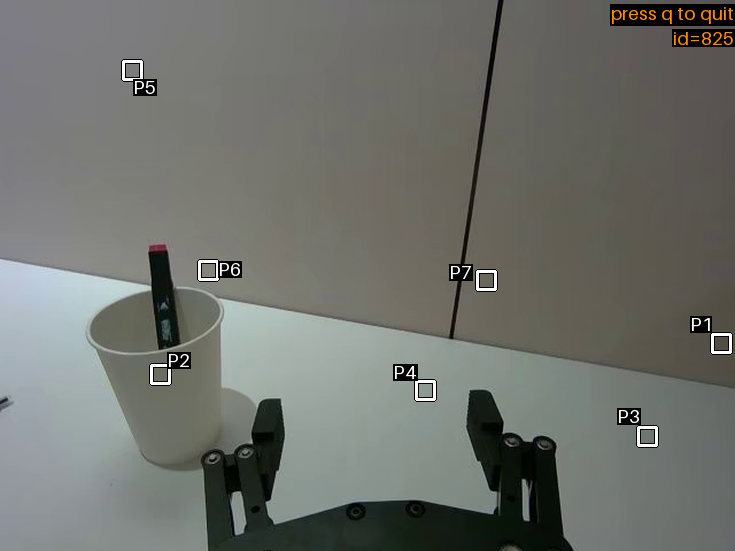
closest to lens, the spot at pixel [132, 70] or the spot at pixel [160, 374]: spot at pixel [160, 374]
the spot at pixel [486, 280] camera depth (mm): 466
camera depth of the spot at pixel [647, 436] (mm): 389
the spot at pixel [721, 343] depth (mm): 427
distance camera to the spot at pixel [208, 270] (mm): 554
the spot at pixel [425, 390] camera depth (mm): 429
